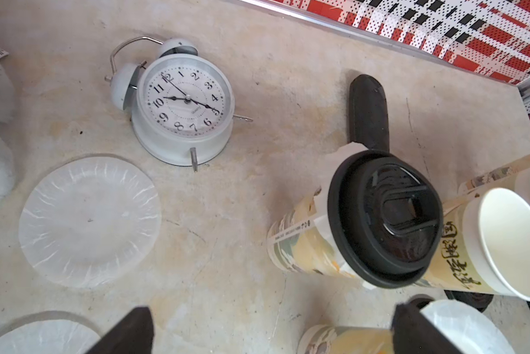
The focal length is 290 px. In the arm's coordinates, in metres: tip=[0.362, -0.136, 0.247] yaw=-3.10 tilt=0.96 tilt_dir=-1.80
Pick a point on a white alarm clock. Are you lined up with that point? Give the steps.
White alarm clock: pixel (185, 109)
Where the gripper would land if lowered straight down: (188, 307)
Gap right in the picture ~ -0.030 m
Gap up in the picture ~ 0.184 m
Picture right, in the arm's axes = (cos(yaw), sin(yaw)) = (cos(-3.10), sin(-3.10)) = (-0.999, -0.042)
Picture up, in the arm's axes = (-sin(yaw), cos(yaw)) = (0.042, -0.999)
Move = gap right * picture right + gap up * picture up = -0.030 * (-0.999, -0.042) + 0.184 * (0.042, -0.999) = (0.038, -0.183) m
Goal = tip + move = (0.362, -0.136) + (0.038, -0.183) = (0.400, -0.319) m
Distance to move = sqrt(0.038**2 + (-0.183)**2) = 0.187 m
Lined up (within 0.02 m)? 0.187 >= 0.02, so no
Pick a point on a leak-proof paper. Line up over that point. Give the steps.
Leak-proof paper: pixel (473, 340)
Where the gripper would land if lowered straight down: (188, 307)
Gap right in the picture ~ 0.166 m
Gap up in the picture ~ -0.018 m
Picture right, in the arm's axes = (cos(yaw), sin(yaw)) = (cos(-3.10), sin(-3.10)) = (-0.999, -0.042)
Picture up, in the arm's axes = (-sin(yaw), cos(yaw)) = (0.042, -0.999)
Move = gap right * picture right + gap up * picture up = 0.166 * (-0.999, -0.042) + (-0.018) * (0.042, -0.999) = (-0.167, 0.011) m
Goal = tip + move = (0.362, -0.136) + (-0.167, 0.011) = (0.195, -0.125) m
Distance to move = sqrt((-0.167)**2 + 0.011**2) = 0.167 m
Already lined up (within 0.02 m)? 0.167 >= 0.02, so no
